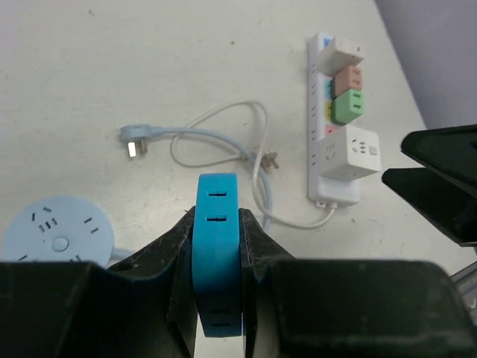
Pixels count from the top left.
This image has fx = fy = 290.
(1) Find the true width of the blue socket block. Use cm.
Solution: 1.4cm.
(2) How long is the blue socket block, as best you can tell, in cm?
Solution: 6.5cm.
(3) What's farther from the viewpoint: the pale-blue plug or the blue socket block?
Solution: The pale-blue plug.
